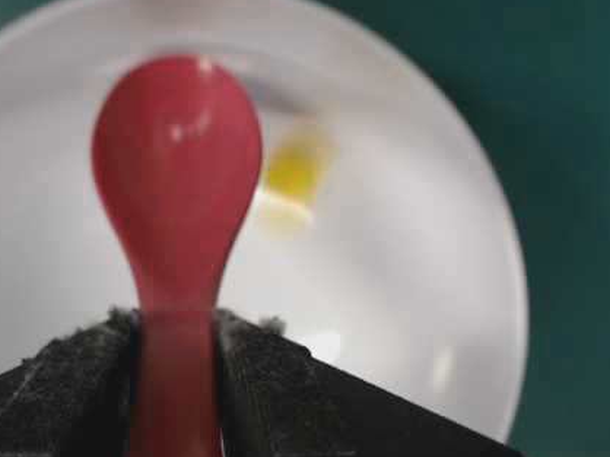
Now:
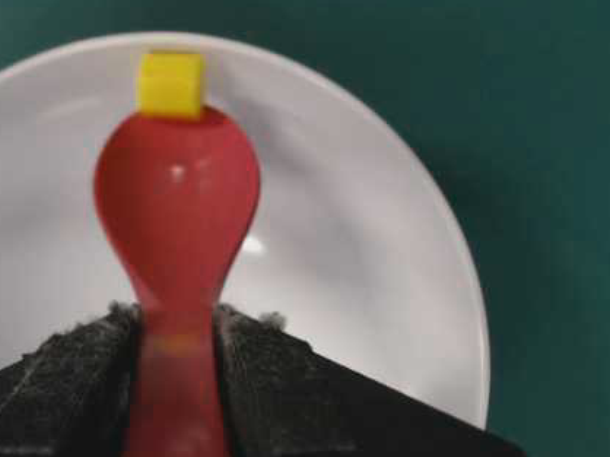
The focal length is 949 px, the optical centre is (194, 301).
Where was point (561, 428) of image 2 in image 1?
[590, 378]
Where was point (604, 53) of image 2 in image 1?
out of view
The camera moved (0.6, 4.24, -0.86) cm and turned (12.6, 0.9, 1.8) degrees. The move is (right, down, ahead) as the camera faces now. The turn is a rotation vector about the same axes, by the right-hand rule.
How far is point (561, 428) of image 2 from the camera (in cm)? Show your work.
In image 1: (590, 378)
Lens distortion: small
Corrected for the turn = (590, 378) rotated by (-12.6, -0.9, -1.8) degrees = (594, 581)
Shift in y = 581 - 428 = 153 px
Pixels from centre = 581 - 301 = 280 px
Depth = (focal length × move down - pixels from centre × move ahead) / shift = (949 × 4.24 - 280 × (-0.86)) / 153 = (4023.76 - (-240.8)) / 153 = 4264.56 / 153 = 27.9 cm
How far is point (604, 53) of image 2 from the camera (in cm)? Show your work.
In image 1: out of view, so can't triangulate
Depth ≈ 29.3 cm
